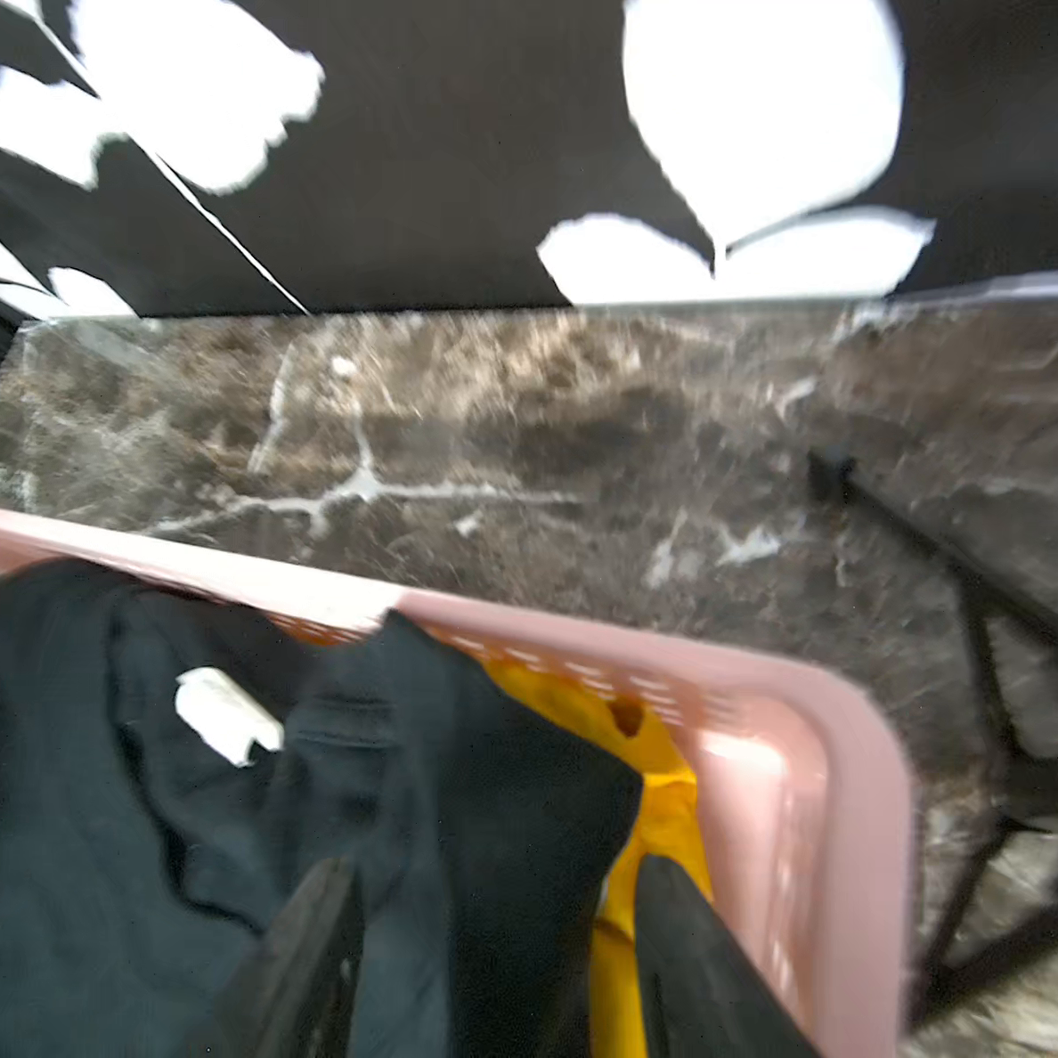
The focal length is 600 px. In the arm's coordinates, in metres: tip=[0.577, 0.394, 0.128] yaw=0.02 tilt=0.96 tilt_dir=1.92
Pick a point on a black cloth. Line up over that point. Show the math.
Black cloth: at (67, 930)
Where the gripper would land: (634, 855)
Gap right in the picture ~ -0.155 m
Gap up in the picture ~ -0.020 m
Picture right, in the arm's axes = (cos(yaw), sin(yaw)) = (cos(0.02), sin(0.02)) = (1.000, 0.020)
Picture up, in the arm's axes = (-sin(yaw), cos(yaw)) = (-0.020, 1.000)
Move = gap right * picture right + gap up * picture up = -0.155 * (1.000, 0.020) + (-0.020) * (-0.020, 1.000) = (-0.155, -0.023) m
Goal = tip + move = (0.577, 0.394) + (-0.155, -0.023) = (0.422, 0.371) m
Length of the move = sqrt((-0.155)**2 + (-0.023)**2) = 0.157 m
Lined up to begin with (within 0.02 m)? 0.157 >= 0.02, so no
